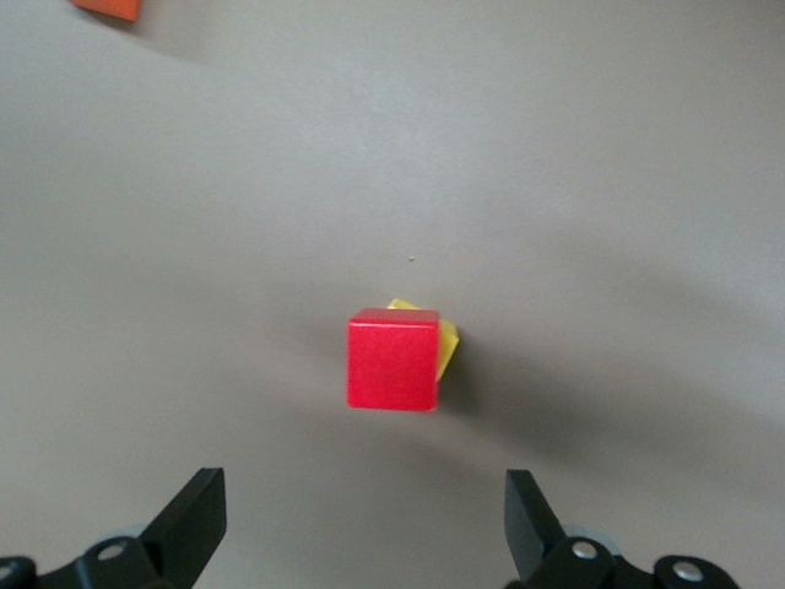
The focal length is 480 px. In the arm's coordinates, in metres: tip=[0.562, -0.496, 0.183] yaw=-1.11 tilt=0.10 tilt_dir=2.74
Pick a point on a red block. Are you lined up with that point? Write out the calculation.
Red block: pixel (393, 358)
Going straight down, the gripper lands at: (390, 391)
Error right in the picture ≈ 0.002 m
Error up in the picture ≈ 0.017 m
Picture right, in the arm's axes = (cos(yaw), sin(yaw)) = (cos(-1.11), sin(-1.11)) = (0.445, -0.896)
Picture up, in the arm's axes = (-sin(yaw), cos(yaw)) = (0.896, 0.445)
Move = error right × picture right + error up × picture up = 0.002 × (0.445, -0.896) + 0.017 × (0.896, 0.445) = (0.016, 0.006) m
New position = tip + move = (0.562, -0.496) + (0.016, 0.006) = (0.578, -0.490) m
Length of the move = √(0.016² + 0.006²) = 0.017 m
Lined up (within 0.02 m)? 0.017 < 0.02, so yes
